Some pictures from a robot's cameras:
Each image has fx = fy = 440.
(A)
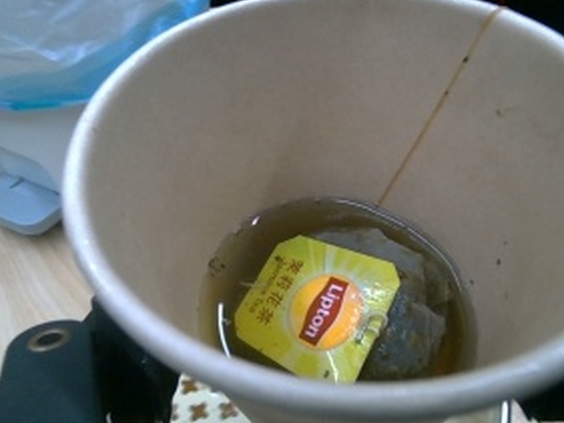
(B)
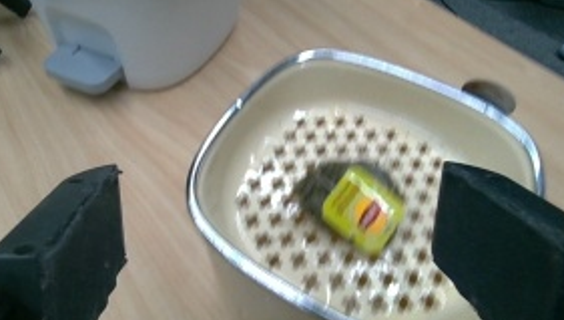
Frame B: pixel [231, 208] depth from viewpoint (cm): 20.8
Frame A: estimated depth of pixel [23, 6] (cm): 22.2
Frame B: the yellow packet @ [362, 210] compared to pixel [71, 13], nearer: yellow packet @ [362, 210]
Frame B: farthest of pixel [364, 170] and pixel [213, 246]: pixel [364, 170]
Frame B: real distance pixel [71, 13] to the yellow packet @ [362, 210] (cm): 28.3
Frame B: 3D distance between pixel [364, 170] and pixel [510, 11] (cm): 183.0
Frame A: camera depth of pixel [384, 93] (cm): 10.8
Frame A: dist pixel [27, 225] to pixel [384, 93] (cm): 30.2
